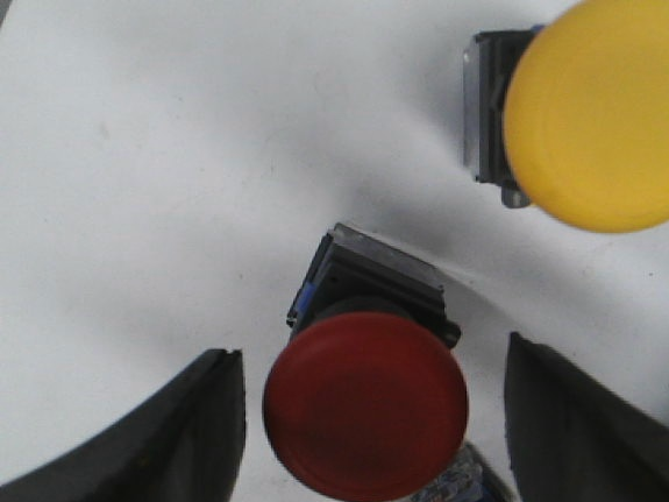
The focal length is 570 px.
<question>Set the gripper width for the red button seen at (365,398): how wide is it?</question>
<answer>3.7 centimetres.</answer>
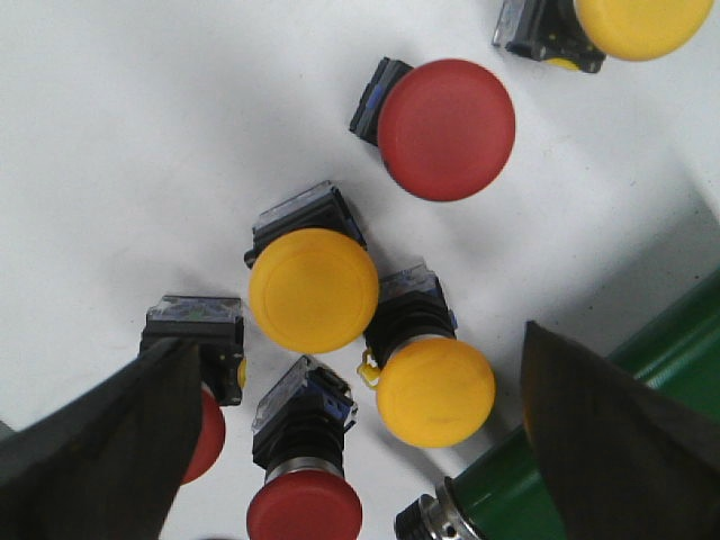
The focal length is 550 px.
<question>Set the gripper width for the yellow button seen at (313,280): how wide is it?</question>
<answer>3.7 centimetres.</answer>
